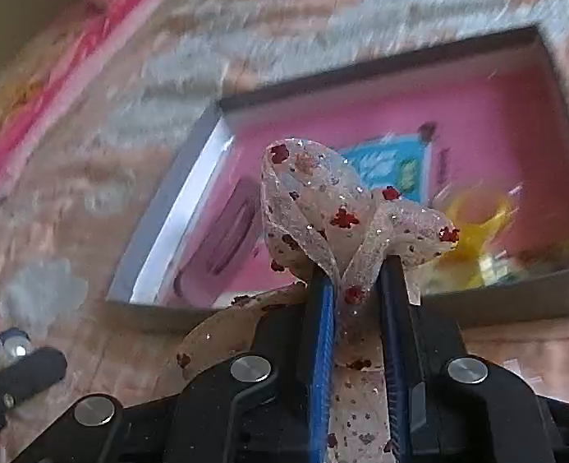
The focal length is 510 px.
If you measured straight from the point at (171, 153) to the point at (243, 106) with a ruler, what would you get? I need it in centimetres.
9.8 cm.
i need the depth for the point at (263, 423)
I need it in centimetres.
7.6 cm.
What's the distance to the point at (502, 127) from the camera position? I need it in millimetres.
319 mm.
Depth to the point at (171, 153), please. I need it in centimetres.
50.3 cm.
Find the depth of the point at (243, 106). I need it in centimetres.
45.7 cm.
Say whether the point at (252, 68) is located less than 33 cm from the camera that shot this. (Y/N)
N.
